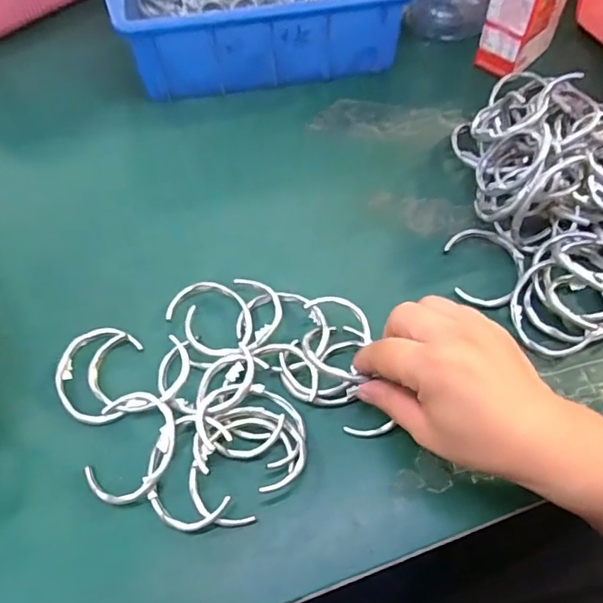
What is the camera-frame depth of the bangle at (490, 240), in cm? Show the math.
Edge pixels: (483, 228), (484, 310)
Actual size across the view: about 6.0 cm
Size in the image = sqrt((484 - 483)^2 + (310 - 228)^2) = 82 px
Focal length: about 530 px
Depth = focal length * actual size / size in the image = 530 * 6.0 / 82 = 38.8 cm
